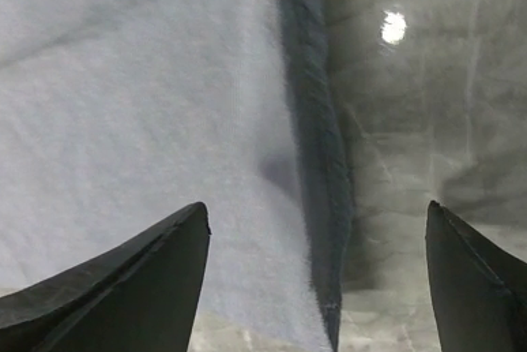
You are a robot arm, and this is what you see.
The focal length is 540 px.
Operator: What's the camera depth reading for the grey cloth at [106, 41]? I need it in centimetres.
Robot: 15.8 cm
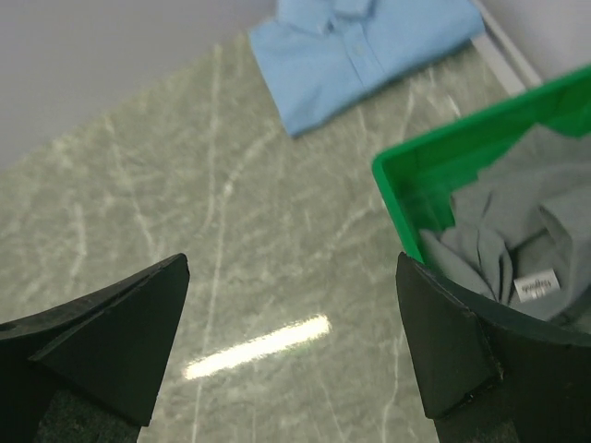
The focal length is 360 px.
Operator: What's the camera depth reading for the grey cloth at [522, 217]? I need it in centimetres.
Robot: 33.0 cm
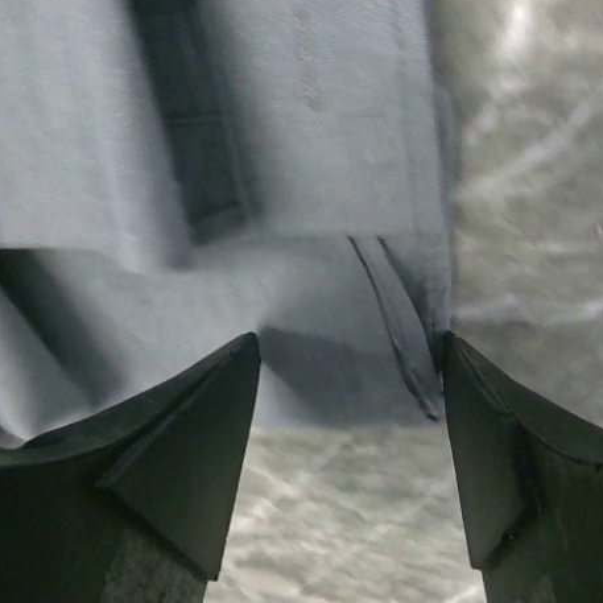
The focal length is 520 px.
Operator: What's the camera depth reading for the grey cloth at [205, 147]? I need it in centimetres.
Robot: 13.6 cm
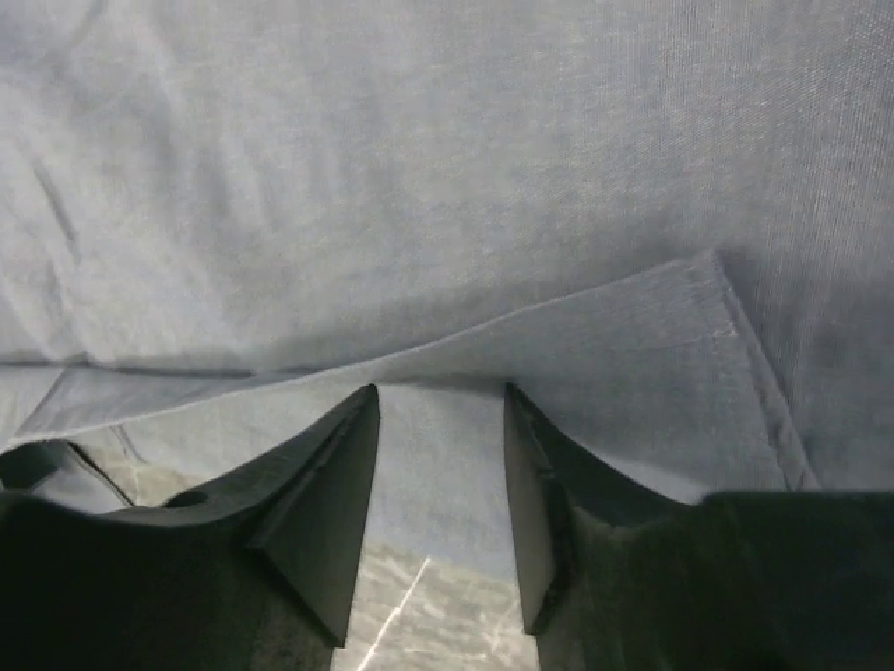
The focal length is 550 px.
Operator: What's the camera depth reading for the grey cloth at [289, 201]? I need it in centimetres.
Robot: 16.6 cm
